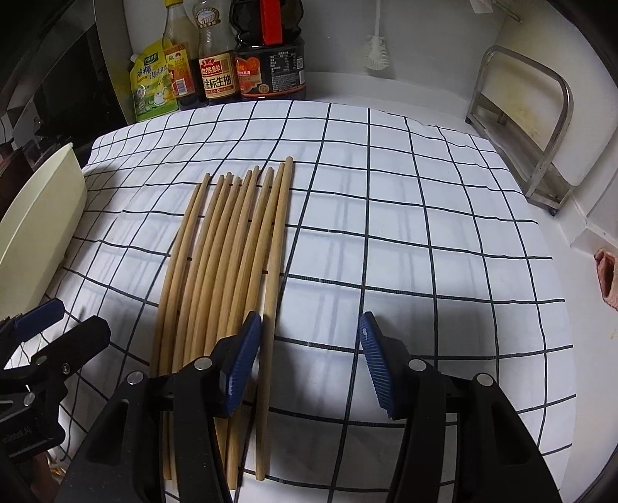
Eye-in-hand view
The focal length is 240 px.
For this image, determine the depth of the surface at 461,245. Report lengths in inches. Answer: It's 6.0 in away.
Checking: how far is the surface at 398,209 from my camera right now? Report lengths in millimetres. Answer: Maybe 173 mm.
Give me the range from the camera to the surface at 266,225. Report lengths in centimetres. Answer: The surface at 266,225 sits about 16.3 cm away.
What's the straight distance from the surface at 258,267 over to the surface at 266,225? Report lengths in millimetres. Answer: Estimated: 34 mm.
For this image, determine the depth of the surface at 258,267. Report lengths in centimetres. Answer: Roughly 14.5 cm.
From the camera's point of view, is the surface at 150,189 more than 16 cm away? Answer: Yes
